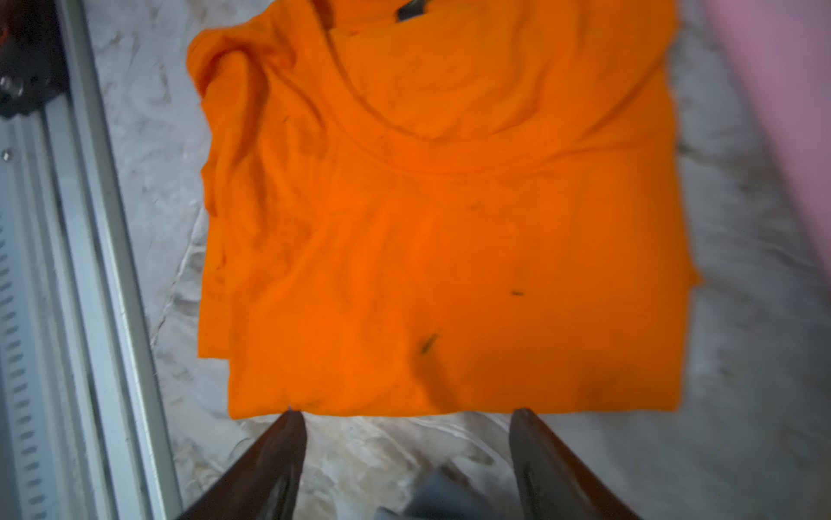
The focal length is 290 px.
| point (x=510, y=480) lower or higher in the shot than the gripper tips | lower |
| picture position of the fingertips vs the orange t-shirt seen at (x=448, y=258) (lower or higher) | lower |
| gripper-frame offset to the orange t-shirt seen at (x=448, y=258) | right 2 cm, up 2 cm, forward 7 cm |
